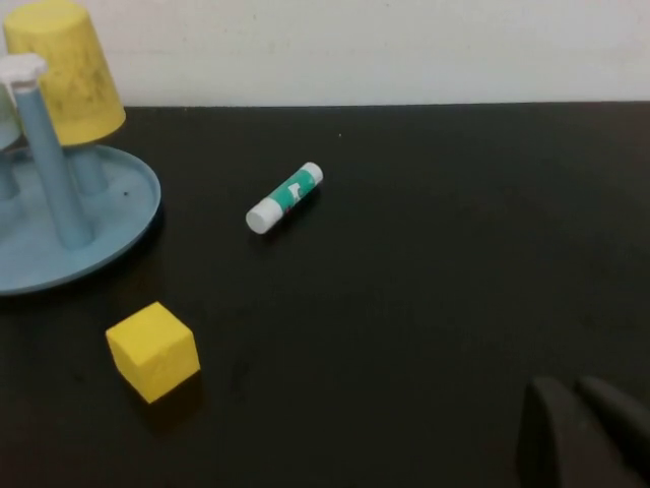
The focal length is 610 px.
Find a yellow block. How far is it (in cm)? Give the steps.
Position in the image: (152, 346)
Edge pixels: (132, 315), (176, 385)
Apparent span = sqrt((176 - 132)^2 + (385 - 315)^2) = 83 px
Actual span ≈ 4.7 cm
Distance from the camera = focal length * actual span / apparent span = 610 * 4.7 / 83 = 34.5 cm
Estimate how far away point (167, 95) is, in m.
0.616
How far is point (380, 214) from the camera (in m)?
0.477
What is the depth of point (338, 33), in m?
0.584
